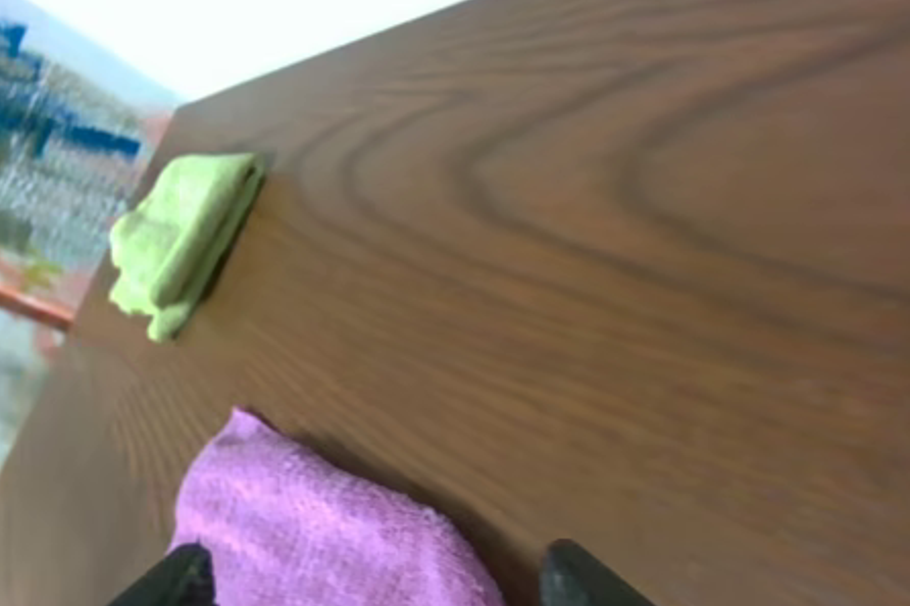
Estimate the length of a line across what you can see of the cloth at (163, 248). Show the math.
Actual size ~ 14.4 cm
Endpoints: (128, 313), (216, 155)
Apparent size = sqrt((216 - 128)**2 + (313 - 155)**2) = 181 px
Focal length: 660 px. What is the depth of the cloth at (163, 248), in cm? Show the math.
Distance from the camera = focal length * actual size / apparent size = 660 * 14.4 / 181 = 52.5 cm
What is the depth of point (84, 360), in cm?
74.2
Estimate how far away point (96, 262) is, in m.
1.15
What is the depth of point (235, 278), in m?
0.46
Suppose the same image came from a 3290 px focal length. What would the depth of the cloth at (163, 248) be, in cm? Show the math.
Distance from the camera = focal length * actual size / apparent size = 3290 * 14.4 / 181 = 261.7 cm
